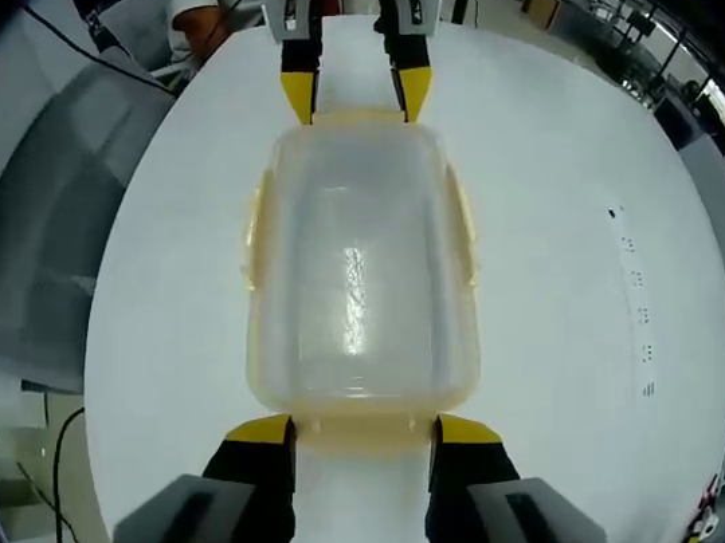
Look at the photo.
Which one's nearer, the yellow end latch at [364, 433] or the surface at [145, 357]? It looks like the yellow end latch at [364, 433] is nearer.
